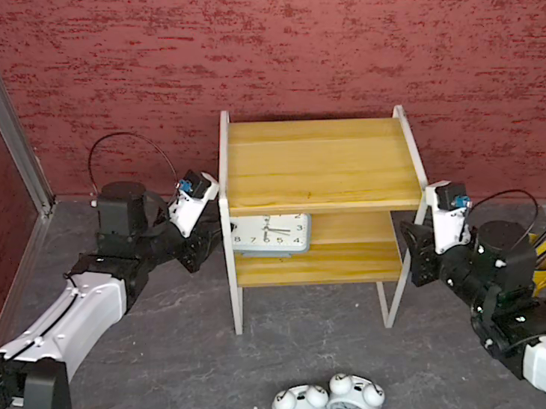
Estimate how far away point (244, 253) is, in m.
0.922
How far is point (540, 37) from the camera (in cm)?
96.4
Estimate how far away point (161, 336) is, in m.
1.013
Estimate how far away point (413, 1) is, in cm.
91.0
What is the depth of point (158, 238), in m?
0.768
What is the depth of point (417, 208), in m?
0.771
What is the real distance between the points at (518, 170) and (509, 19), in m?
0.379
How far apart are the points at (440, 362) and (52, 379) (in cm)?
71.3
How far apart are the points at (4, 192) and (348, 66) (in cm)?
73.6
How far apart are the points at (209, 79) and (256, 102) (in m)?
0.101
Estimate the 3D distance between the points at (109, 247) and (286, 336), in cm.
41.8
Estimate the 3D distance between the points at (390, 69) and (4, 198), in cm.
80.8
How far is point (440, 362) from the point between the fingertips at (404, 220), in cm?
31.3
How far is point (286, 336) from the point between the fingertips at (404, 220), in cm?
33.5
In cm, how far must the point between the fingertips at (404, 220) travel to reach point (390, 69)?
34.9
